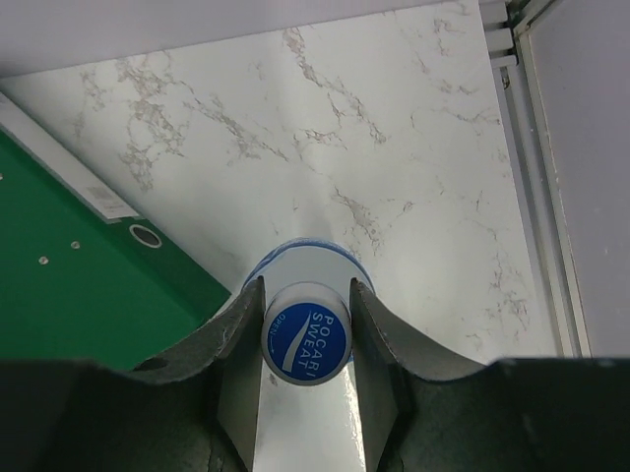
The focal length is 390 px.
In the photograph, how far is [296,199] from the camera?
1.256 ft

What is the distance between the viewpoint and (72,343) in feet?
1.056

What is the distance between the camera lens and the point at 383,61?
388 mm

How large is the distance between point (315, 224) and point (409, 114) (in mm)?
146

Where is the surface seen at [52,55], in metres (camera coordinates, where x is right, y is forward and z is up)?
(-0.244, 0.357, 0.170)

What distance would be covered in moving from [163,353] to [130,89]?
1.230 feet

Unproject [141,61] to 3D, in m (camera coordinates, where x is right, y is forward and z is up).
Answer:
(-0.172, 0.381, 0.176)

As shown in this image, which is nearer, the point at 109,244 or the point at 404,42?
the point at 109,244

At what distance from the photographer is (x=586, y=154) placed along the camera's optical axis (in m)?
0.379

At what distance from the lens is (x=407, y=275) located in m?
0.384

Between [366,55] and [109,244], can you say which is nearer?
[109,244]

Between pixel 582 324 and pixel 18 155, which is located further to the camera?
pixel 582 324

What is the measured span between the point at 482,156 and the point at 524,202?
7.0cm

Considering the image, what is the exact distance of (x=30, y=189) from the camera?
0.302 metres

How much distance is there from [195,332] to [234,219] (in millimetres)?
292

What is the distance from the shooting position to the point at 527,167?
1.341 ft

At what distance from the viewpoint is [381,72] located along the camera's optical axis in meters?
0.388

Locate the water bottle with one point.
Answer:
(307, 339)
